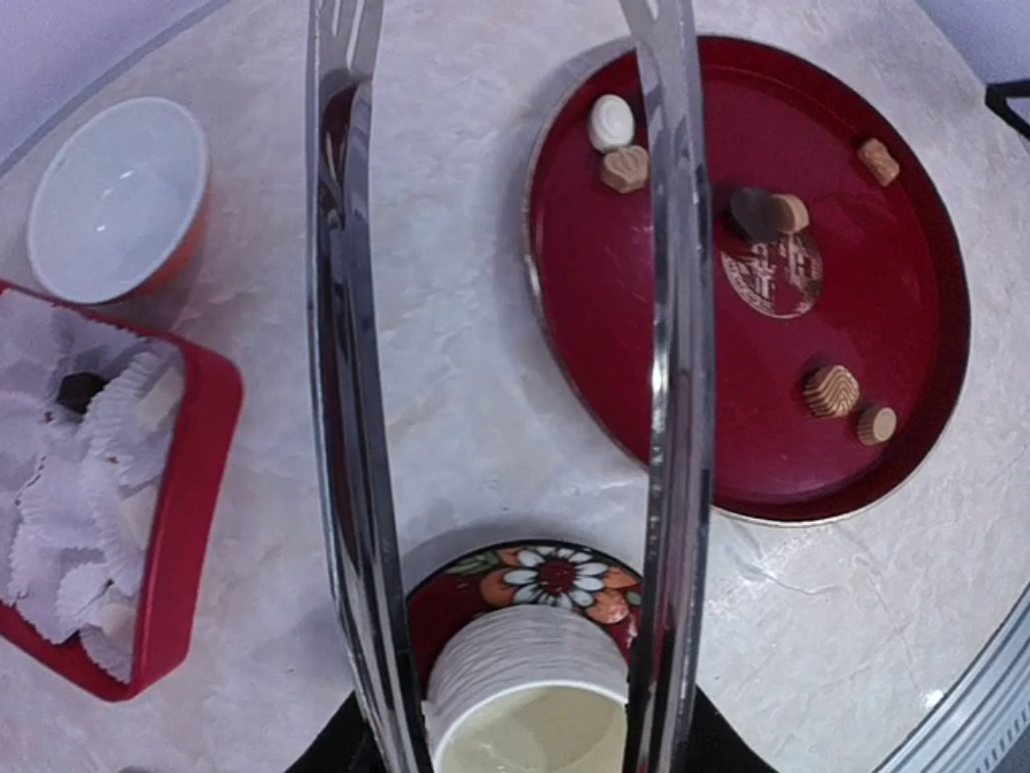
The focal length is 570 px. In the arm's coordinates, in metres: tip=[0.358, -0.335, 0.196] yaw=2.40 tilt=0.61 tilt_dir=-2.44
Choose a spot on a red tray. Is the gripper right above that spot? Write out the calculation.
Red tray: pixel (784, 128)
Spot straight below the gripper: (492, 551)
Error right in the image ~ 0.196 m
Error up in the image ~ 0.250 m
Image right, in the arm's axes = (cos(yaw), sin(yaw)) = (cos(2.40), sin(2.40)) = (-0.737, 0.675)
Image up, in the arm's axes = (-sin(yaw), cos(yaw)) = (-0.675, -0.737)
Move = error right * image right + error up * image up = 0.196 * (-0.737, 0.675) + 0.250 * (-0.675, -0.737) = (-0.313, -0.052) m
Target = tip + move = (0.358, -0.335) + (-0.313, -0.052) = (0.045, -0.387) m
Length of the move = sqrt((-0.313)**2 + (-0.052)**2) = 0.317 m
Lined up (within 0.02 m)? 0.317 >= 0.02, so no
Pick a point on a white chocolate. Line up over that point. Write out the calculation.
White chocolate: pixel (613, 128)
Spot straight below the gripper: (492, 551)
Error right in the image ~ 0.071 m
Error up in the image ~ 0.223 m
Image right, in the arm's axes = (cos(yaw), sin(yaw)) = (cos(2.40), sin(2.40)) = (-0.737, 0.675)
Image up, in the arm's axes = (-sin(yaw), cos(yaw)) = (-0.675, -0.737)
Move = error right * image right + error up * image up = 0.071 * (-0.737, 0.675) + 0.223 * (-0.675, -0.737) = (-0.203, -0.116) m
Target = tip + move = (0.358, -0.335) + (-0.203, -0.116) = (0.155, -0.451) m
Length of the move = sqrt((-0.203)**2 + (-0.116)**2) = 0.234 m
Lined up before moving (within 0.02 m)? 0.234 >= 0.02, so no
